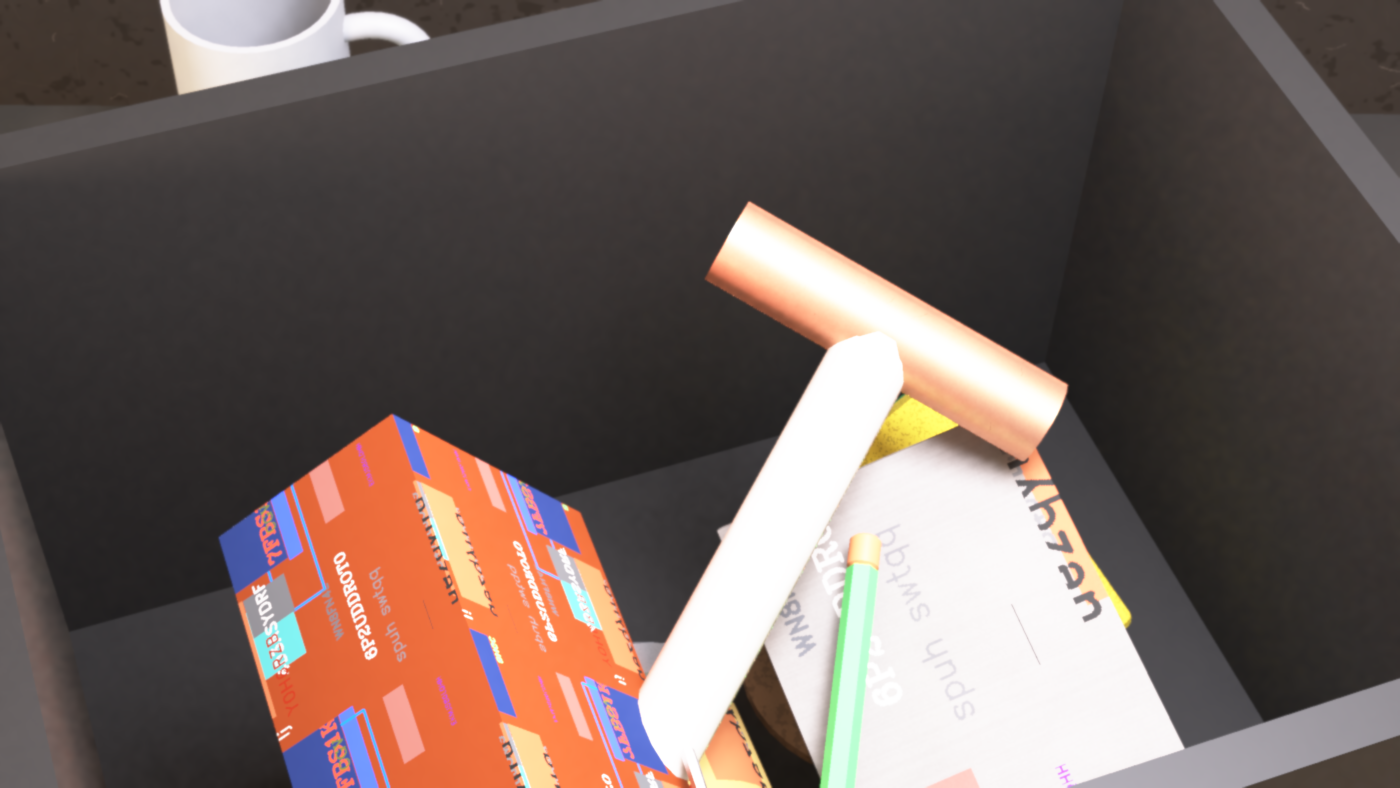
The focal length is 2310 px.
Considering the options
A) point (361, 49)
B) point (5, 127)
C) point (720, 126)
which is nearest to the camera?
point (720, 126)

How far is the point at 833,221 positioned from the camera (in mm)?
780

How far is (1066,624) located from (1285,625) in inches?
4.28

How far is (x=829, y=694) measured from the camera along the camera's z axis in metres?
0.688

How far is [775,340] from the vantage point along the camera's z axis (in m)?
0.817

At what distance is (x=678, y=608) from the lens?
810 mm

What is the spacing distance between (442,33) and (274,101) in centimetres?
52.0

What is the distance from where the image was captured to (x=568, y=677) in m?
0.625

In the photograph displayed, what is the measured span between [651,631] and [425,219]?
0.179 meters

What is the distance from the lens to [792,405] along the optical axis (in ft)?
2.788

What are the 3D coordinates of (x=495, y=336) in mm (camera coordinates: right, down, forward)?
(-67, -19, 762)

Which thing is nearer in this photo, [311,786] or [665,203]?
[311,786]

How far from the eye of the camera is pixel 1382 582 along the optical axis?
68.7cm

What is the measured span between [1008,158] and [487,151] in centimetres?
19.2

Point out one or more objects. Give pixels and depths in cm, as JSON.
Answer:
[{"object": "hammer", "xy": [821, 451], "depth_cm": 67.2}]

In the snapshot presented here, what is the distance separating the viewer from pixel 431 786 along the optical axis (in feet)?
1.902

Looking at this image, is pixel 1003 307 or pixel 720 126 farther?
pixel 1003 307

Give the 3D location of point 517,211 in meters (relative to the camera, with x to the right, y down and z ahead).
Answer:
(-0.057, -0.057, 0.721)
